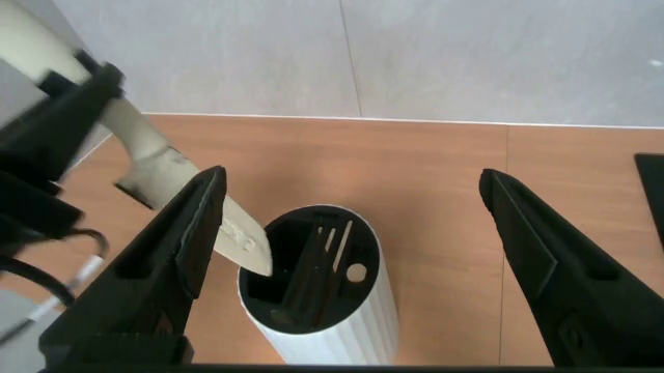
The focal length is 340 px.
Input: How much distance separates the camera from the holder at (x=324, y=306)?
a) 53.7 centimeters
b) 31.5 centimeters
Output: b
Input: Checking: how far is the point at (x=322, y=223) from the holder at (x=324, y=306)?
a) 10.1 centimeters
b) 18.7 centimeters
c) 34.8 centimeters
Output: a
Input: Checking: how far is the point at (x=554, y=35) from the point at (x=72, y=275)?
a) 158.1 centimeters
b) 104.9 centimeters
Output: b
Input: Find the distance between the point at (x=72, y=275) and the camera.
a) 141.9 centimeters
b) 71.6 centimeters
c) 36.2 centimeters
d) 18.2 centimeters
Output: b
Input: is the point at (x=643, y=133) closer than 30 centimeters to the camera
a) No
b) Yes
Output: a
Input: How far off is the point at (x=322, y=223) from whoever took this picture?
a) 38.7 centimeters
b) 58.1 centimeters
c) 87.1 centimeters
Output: a
